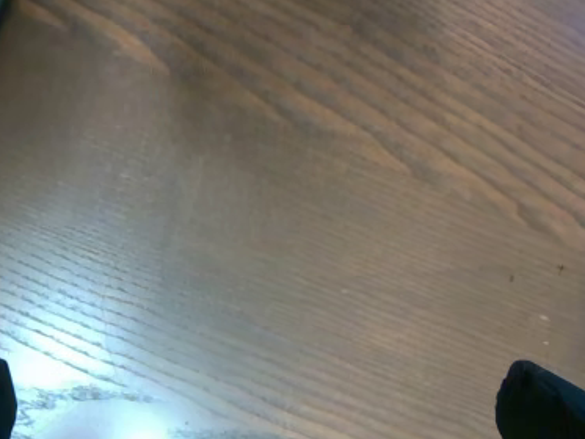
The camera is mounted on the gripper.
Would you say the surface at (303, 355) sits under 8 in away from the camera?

No.

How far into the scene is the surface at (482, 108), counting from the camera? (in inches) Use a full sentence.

The camera is separated from the surface at (482, 108) by 13.3 in.

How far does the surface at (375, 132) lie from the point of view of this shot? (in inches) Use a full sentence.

The surface at (375, 132) lies at roughly 12.6 in from the camera.

